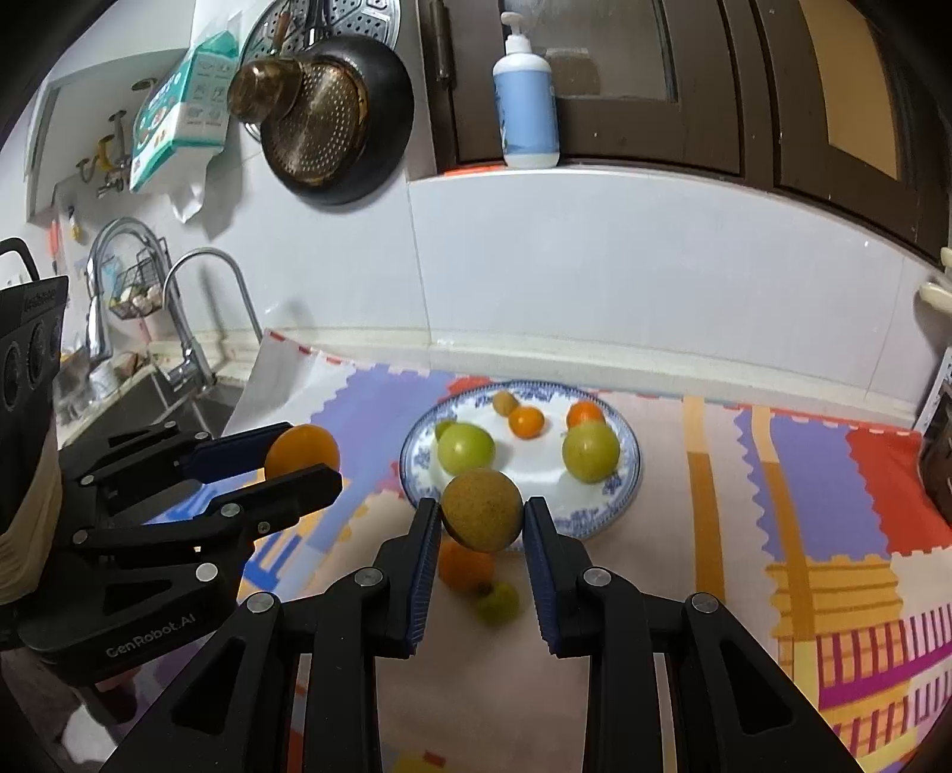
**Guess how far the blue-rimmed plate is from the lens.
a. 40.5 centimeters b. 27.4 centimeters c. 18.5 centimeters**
b.

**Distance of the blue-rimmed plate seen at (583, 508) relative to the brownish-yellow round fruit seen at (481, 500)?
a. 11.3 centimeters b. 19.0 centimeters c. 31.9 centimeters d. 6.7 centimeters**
b.

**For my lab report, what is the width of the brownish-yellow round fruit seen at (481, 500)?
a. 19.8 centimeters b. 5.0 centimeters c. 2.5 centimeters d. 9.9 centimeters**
c.

